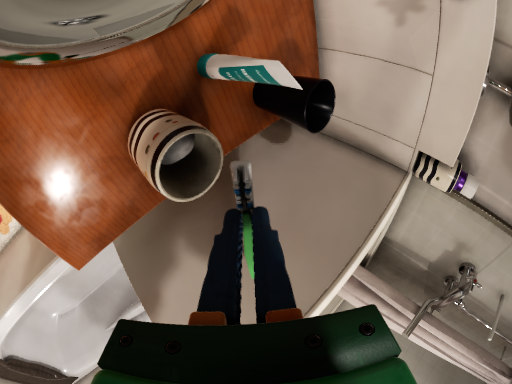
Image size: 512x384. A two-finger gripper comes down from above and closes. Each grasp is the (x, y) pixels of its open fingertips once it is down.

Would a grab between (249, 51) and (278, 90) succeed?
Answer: Yes

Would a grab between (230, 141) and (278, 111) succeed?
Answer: No

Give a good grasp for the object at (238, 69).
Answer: [[262, 94], [268, 53]]

